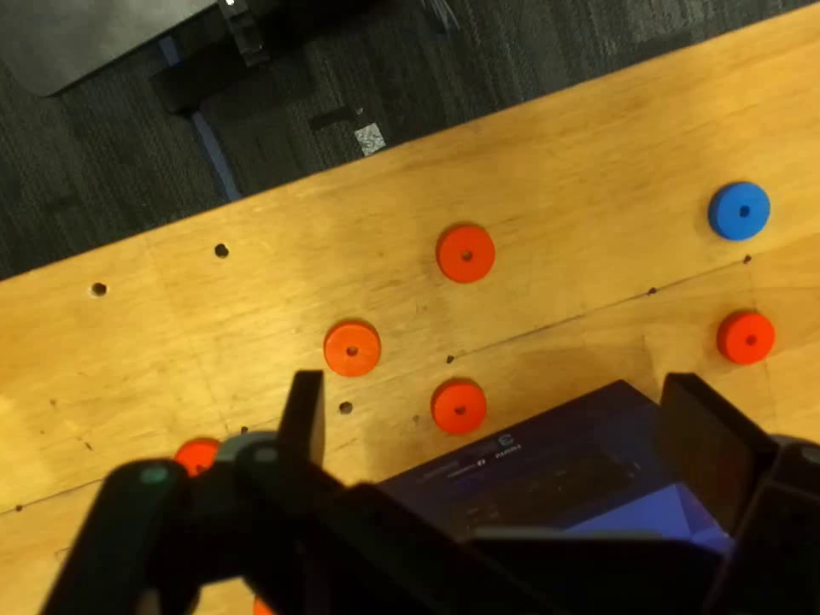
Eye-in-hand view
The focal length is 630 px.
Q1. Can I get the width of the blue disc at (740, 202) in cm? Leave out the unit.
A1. 3.9

